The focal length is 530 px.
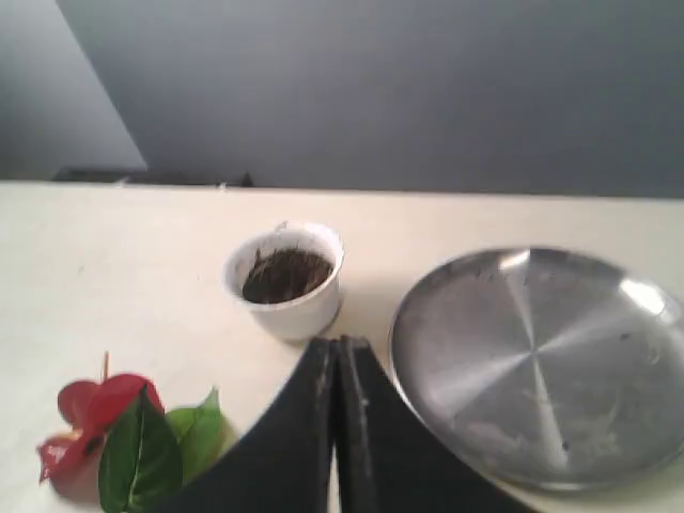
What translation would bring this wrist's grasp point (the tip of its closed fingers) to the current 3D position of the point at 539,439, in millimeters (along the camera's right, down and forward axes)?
(155, 130, 294)

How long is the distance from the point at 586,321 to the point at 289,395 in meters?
0.468

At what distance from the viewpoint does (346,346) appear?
0.109 meters

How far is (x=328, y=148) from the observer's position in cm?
105.5

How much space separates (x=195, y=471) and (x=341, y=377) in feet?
1.275

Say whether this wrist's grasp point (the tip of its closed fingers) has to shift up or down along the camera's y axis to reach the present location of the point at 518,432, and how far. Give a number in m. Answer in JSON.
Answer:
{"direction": "down", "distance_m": 0.127}

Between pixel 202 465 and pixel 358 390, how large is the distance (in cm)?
39.7

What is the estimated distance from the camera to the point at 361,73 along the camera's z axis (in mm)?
919

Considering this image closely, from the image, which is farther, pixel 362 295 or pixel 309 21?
pixel 309 21

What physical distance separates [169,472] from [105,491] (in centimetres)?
4.5

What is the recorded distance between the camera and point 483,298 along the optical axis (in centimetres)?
53.5

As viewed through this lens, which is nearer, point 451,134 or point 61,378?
point 61,378

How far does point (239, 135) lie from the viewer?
1100 millimetres

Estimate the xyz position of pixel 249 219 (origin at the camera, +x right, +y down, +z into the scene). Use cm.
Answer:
(-12.8, -1.8, 74.1)

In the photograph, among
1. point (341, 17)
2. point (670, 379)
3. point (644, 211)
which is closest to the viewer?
point (670, 379)

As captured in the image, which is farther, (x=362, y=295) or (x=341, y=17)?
(x=341, y=17)

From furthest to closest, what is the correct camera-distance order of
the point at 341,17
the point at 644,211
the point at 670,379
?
the point at 341,17, the point at 644,211, the point at 670,379

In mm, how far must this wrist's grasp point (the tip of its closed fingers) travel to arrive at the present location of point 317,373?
25

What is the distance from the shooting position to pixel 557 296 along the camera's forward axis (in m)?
0.518

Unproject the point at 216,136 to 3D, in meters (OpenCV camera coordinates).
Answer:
(-0.264, -0.205, 1.123)

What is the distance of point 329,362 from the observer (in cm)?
10.1

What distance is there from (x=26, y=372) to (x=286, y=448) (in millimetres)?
643

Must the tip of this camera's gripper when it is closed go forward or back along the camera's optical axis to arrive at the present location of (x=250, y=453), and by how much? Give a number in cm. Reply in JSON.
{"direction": "back", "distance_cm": 4.8}

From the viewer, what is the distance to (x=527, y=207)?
2.117ft

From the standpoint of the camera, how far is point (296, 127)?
1.042 m

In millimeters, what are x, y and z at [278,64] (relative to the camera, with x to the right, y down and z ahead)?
(-112, -303, 953)

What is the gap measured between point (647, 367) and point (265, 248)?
0.363 metres
